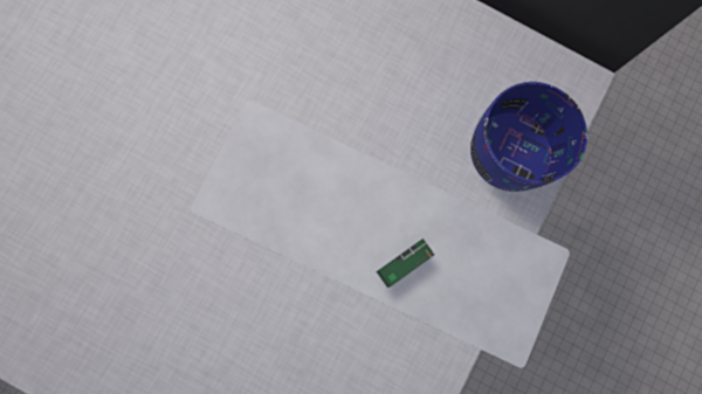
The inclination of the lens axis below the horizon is 77°.
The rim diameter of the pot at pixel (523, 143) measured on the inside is 6.1 in.
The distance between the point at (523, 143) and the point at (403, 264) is 12.1 in.
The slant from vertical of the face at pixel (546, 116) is 7°.
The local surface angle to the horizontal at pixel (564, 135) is 85°.
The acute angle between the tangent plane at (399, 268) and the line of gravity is 90°.
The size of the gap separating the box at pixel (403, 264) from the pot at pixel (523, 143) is 5.8 in.
